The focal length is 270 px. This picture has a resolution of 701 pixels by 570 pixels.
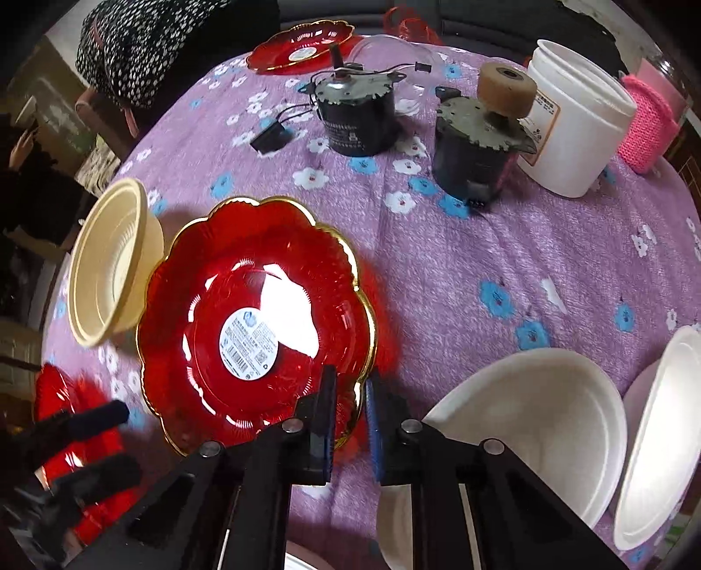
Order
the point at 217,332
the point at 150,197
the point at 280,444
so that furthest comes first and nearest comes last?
the point at 150,197
the point at 217,332
the point at 280,444

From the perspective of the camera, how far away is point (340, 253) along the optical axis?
4.89 inches

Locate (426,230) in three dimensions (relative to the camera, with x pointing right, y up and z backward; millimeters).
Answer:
(50, 45, -158)

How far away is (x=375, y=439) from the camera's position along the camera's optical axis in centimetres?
7.8

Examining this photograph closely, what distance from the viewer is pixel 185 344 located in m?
0.159

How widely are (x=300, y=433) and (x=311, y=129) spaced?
0.235m

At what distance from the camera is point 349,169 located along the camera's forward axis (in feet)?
0.601

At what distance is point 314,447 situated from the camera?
0.071m

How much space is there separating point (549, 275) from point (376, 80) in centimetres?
17.6

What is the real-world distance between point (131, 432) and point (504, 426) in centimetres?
26.8

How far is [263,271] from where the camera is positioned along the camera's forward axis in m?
0.159

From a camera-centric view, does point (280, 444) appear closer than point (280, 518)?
No

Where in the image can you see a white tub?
(574,118)

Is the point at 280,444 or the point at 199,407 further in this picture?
the point at 199,407

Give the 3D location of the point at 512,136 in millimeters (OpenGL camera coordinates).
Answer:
(95, 96, -110)

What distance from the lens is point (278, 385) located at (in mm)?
143

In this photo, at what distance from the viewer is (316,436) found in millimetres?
75

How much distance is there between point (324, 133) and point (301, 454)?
0.232m
